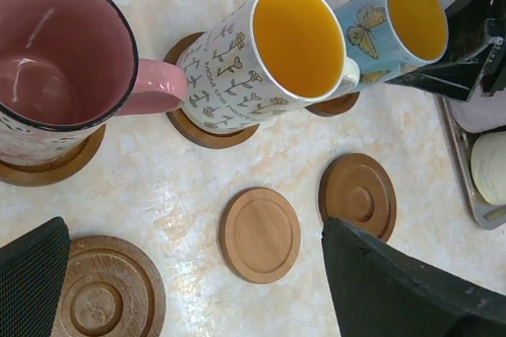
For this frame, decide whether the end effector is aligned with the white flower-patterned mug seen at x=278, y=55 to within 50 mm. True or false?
false
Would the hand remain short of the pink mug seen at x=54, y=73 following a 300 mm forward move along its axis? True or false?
false
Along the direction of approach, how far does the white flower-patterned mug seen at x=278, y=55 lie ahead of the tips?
221 mm.
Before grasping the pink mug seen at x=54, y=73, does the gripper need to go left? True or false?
true
